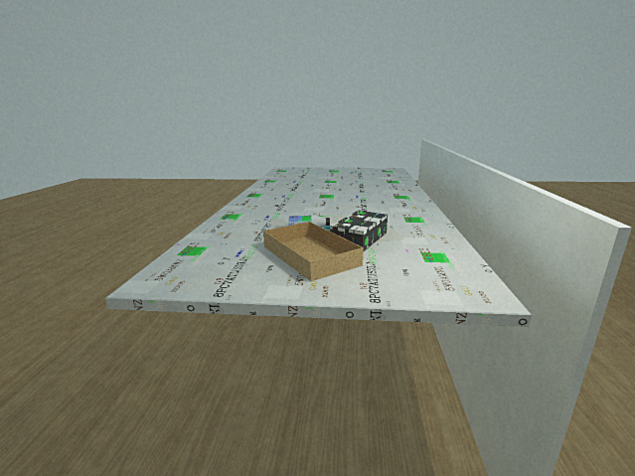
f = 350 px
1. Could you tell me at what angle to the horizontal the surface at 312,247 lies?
About 0 deg
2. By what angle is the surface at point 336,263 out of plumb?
About 0 deg
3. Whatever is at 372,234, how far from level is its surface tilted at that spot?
About 90 deg
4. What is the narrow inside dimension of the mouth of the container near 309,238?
About 5.9 in
